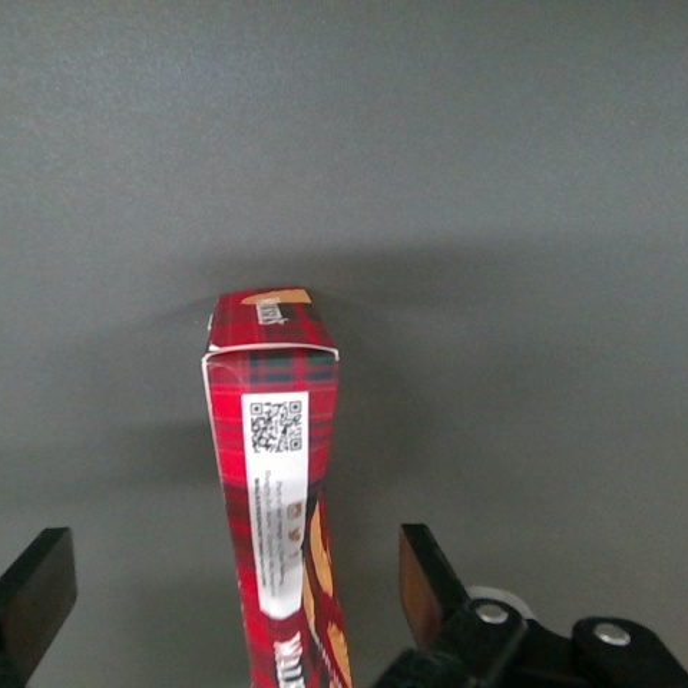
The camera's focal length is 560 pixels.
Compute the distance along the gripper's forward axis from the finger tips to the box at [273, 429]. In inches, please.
0.3

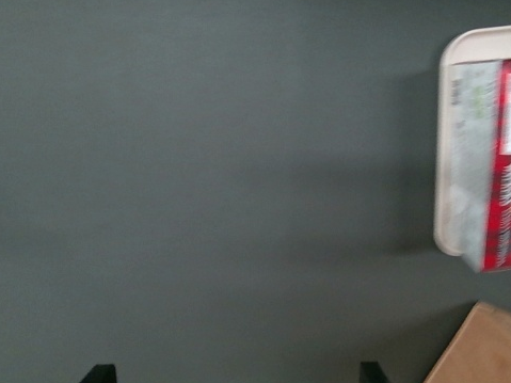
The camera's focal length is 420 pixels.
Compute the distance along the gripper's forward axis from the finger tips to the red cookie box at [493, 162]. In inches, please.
10.2

